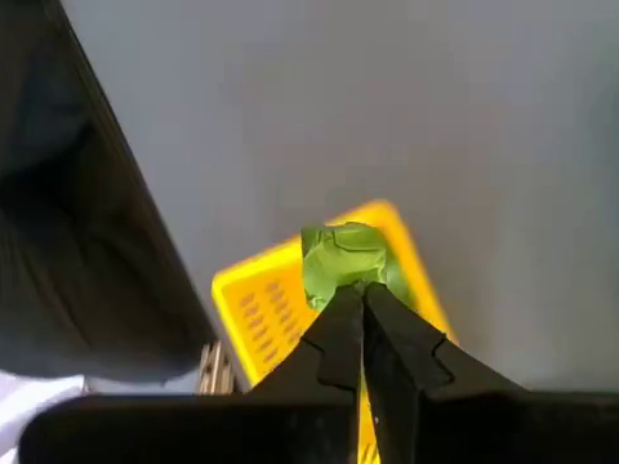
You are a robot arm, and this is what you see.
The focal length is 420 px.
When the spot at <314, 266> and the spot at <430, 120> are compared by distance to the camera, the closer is the spot at <314, 266>.
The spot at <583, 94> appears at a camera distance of 195 millimetres.
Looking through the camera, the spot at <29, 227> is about 452 millimetres away.
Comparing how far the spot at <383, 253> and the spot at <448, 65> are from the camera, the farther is the spot at <448, 65>.
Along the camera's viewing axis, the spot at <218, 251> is 318 millimetres out.
